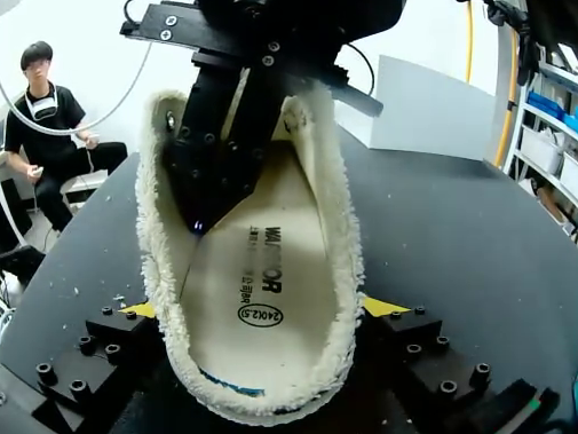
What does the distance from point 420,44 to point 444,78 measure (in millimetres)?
1421

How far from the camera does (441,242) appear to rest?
0.171m

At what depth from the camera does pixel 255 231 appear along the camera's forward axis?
126 mm

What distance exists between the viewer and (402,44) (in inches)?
44.43

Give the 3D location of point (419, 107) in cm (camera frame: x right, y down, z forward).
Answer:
(20.3, -16.5, 30.4)

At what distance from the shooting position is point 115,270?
12.7 centimetres

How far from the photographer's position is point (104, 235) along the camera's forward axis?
0.154m

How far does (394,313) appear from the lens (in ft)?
0.268

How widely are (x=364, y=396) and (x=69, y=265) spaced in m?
0.208

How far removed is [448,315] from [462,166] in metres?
0.322

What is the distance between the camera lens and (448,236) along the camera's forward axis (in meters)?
0.177

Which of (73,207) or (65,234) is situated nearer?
(65,234)

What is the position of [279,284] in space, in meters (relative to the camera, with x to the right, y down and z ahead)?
(-0.004, 0.030, 0.104)

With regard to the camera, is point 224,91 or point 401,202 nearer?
point 224,91

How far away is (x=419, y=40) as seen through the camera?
1110 mm

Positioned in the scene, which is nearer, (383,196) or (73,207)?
(383,196)

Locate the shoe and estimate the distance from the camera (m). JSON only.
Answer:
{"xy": [259, 286], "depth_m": 0.103}

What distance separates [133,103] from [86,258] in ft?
5.111
